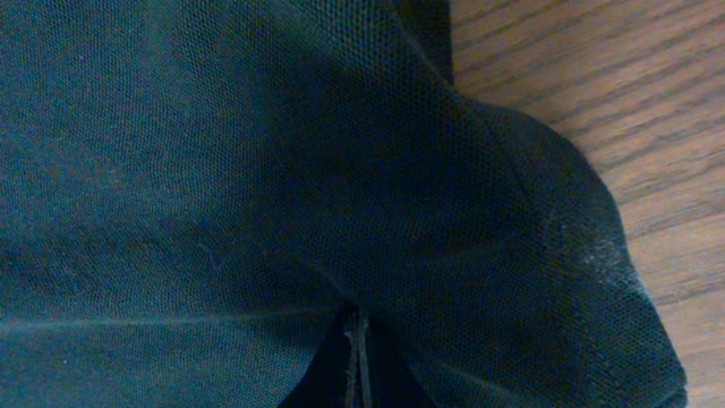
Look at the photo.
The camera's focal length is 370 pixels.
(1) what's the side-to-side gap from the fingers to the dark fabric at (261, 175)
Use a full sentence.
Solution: Measured left/right from the fingertips, the dark fabric at (261, 175) sits 2.4 centimetres to the left.
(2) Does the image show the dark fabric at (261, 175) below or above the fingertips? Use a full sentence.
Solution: The dark fabric at (261, 175) appears above the fingertips in the image.
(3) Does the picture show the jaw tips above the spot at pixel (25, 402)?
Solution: Yes.
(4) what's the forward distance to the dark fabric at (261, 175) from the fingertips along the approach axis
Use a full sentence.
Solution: Only counting the approach direction, the dark fabric at (261, 175) is forward of the fingertip plane by 1.1 centimetres.
